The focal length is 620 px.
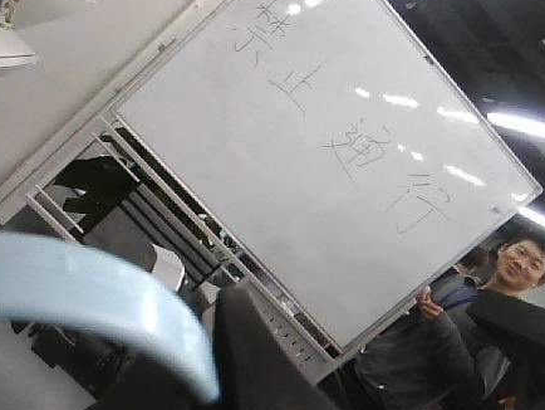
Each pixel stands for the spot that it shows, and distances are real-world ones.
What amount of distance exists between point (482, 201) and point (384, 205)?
1.065 ft

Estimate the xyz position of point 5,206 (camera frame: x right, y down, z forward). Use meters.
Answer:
(-1.043, 0.010, 2.348)

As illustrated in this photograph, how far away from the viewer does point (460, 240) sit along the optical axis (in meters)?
2.204

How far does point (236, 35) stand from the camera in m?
1.959

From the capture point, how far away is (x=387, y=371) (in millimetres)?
2456

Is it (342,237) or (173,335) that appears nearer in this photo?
(173,335)

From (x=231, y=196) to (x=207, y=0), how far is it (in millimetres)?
772

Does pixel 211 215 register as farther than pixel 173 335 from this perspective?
Yes

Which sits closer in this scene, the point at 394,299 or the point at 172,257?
the point at 172,257

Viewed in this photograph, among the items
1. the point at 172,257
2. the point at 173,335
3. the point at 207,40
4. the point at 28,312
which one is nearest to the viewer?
the point at 28,312

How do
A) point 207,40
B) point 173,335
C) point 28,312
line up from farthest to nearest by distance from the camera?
point 207,40 → point 173,335 → point 28,312

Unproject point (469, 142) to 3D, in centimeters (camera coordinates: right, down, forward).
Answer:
(64.4, -20.7, 213.1)

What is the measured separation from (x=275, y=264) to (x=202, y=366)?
6.751 feet

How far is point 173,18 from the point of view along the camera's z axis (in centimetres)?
226.7

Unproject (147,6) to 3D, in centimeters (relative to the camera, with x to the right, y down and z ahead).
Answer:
(-46.4, -73.6, 224.9)

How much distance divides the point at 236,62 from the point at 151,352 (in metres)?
1.948

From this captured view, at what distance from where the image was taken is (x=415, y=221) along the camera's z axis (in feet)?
7.138

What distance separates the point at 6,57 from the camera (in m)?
1.720

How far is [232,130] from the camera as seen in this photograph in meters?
2.021

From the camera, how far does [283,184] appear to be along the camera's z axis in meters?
2.086

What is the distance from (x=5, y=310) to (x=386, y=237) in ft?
7.063

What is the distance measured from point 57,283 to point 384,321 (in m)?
2.248

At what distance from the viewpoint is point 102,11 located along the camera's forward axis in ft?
7.283
